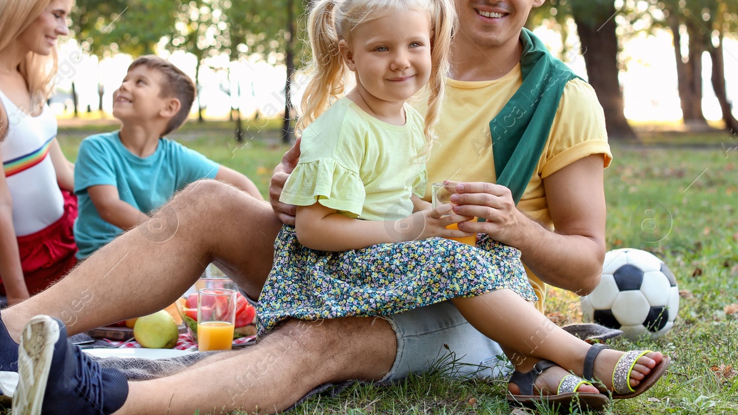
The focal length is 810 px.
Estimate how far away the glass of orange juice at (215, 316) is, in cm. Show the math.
Opposite edges: (218, 288), (216, 350)
True span ≈ 23.3 cm
Span in the image = √((218 − 216)² + (350 − 288)²) = 62 px
Distance = focal length × true span / span in the image = 810 × 23.3 / 62 = 304.4 cm
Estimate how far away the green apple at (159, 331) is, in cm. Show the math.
Opposite edges: (133, 329), (178, 329)
True span ≈ 17.9 cm
Span in the image = 178 − 133 = 45 px
Distance = focal length × true span / span in the image = 810 × 17.9 / 45 = 322.2 cm
